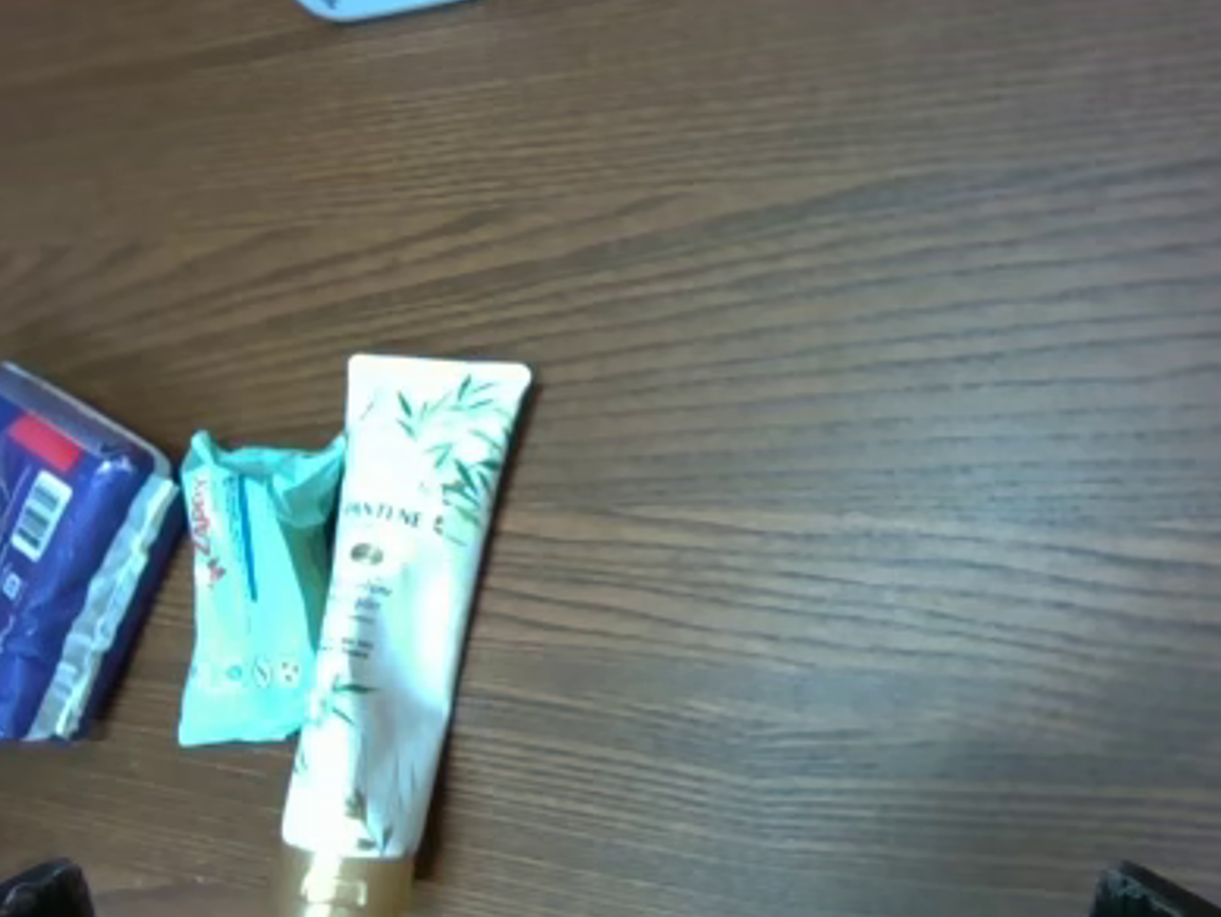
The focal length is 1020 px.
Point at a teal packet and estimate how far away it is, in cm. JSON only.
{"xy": [262, 488], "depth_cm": 39.3}
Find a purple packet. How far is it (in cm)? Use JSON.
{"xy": [4, 563], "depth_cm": 40.3}
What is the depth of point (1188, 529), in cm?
31.4
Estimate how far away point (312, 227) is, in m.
0.443
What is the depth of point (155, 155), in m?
0.480
